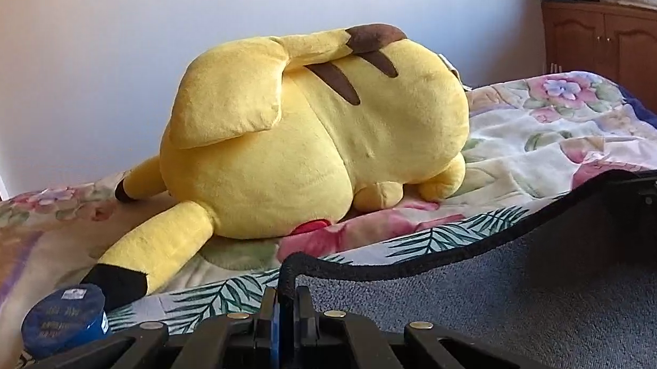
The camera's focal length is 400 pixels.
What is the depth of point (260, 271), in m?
0.357
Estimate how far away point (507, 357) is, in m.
0.073
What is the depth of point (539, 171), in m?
0.462
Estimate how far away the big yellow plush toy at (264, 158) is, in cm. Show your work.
Actual size ≈ 21.9 cm
Opposite edges: (226, 43), (289, 233)
Apparent size = sqrt((289 - 226)^2 + (233 - 43)^2) = 200 px
Depth = focal length * actual size / apparent size = 400 * 21.9 / 200 = 43.8 cm
